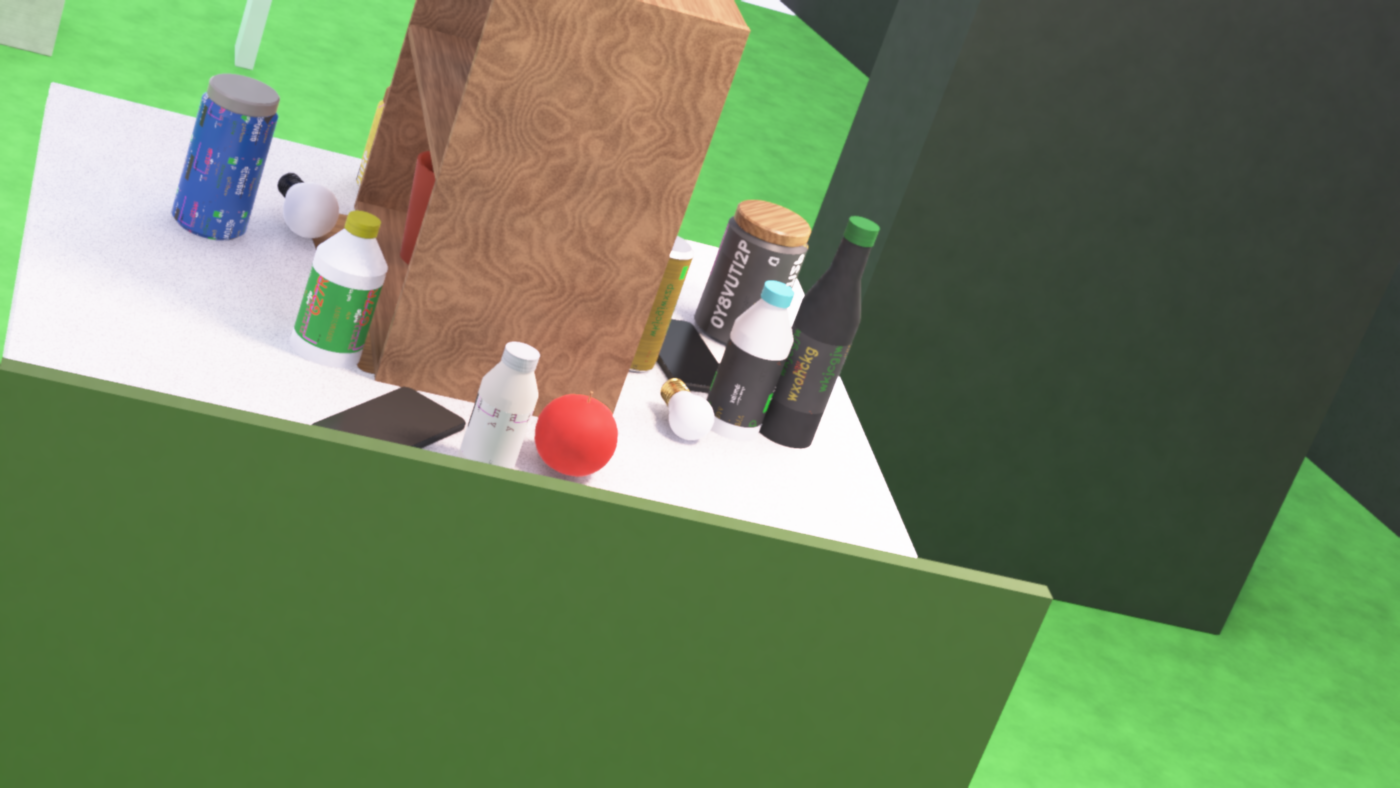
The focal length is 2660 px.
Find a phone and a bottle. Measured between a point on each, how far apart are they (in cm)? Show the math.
Phone: pixel (398, 419), depth ≈ 233.5 cm
Bottle: pixel (820, 342), depth ≈ 252.4 cm
Difference in the image plane ≈ 38.6 cm
Depth difference = 252.4 - 233.5 = 18.9 cm
Distance = sqrt(difference in the image plane^2 + depth difference^2) = sqrt(38.6^2 + 18.9^2) = 43.0 cm
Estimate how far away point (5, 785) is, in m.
2.109
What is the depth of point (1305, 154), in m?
4.247
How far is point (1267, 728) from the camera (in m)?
4.413
